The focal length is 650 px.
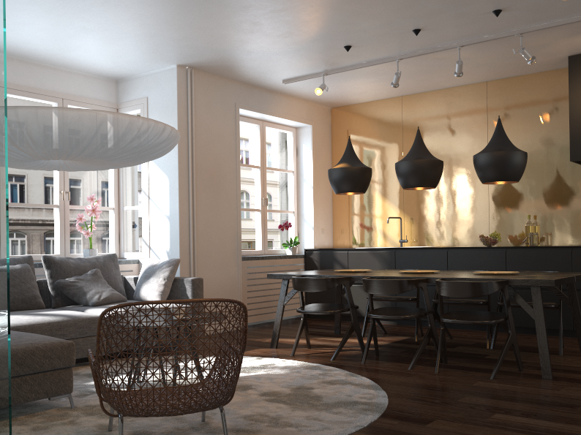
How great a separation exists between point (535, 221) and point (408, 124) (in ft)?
6.41

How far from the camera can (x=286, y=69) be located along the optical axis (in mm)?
6888

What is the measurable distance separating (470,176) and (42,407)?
557cm

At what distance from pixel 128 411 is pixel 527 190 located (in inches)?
226

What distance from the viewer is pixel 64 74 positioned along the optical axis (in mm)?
6622

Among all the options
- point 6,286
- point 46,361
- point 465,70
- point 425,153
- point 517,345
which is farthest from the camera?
point 465,70

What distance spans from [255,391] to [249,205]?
48923 mm

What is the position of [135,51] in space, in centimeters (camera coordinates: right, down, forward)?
(-147, -156, 611)

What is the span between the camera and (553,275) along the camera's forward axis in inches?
197

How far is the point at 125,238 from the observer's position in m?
18.9

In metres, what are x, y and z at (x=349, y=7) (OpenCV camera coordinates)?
(0.46, -1.64, 5.14)

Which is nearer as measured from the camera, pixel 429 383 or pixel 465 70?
pixel 429 383

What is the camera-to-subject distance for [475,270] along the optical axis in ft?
20.5

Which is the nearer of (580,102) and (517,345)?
(517,345)

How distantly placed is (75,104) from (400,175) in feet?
11.4

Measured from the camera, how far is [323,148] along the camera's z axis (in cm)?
870

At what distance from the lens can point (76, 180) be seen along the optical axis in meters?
53.1

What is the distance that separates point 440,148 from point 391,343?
2853 mm

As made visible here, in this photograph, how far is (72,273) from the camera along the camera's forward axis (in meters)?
5.79

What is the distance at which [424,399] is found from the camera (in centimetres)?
388

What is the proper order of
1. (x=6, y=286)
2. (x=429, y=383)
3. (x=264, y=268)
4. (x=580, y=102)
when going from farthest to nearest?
(x=264, y=268) > (x=580, y=102) > (x=429, y=383) > (x=6, y=286)

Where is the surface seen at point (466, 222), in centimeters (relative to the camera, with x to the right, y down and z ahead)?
(207, 6, 769)
